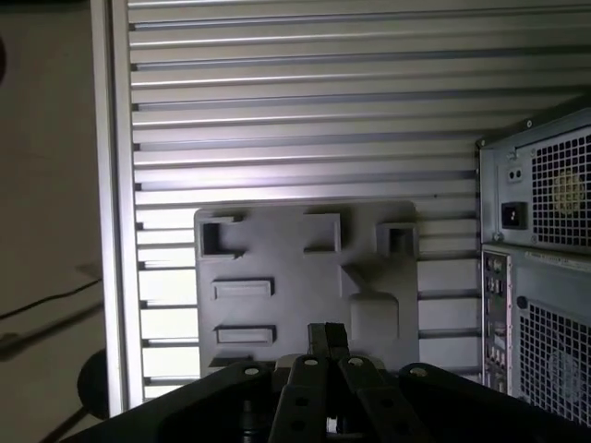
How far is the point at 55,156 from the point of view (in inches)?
46.00

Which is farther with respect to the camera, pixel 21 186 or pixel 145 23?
pixel 21 186

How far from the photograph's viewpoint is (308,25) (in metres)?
0.36

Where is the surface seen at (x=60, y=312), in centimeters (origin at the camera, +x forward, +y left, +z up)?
(119.8, 78.1, -28.9)

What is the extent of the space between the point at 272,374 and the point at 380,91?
1.032 feet

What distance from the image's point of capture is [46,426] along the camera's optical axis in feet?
3.97

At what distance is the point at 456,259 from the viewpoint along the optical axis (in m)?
0.36

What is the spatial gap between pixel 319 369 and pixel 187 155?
30.2cm

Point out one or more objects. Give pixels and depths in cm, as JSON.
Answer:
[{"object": "tray", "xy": [296, 277], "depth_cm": 35.7}]

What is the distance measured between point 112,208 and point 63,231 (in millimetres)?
1001

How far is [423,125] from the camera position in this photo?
35.8cm

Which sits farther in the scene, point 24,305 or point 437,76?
point 24,305

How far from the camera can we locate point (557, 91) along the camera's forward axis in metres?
0.35

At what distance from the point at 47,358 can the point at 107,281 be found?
3.685 ft

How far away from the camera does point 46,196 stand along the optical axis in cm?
117.7

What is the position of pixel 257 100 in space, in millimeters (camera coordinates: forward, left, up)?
(361, 39, 124)

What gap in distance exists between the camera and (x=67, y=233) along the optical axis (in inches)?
46.55

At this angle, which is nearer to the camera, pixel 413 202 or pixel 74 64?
pixel 413 202
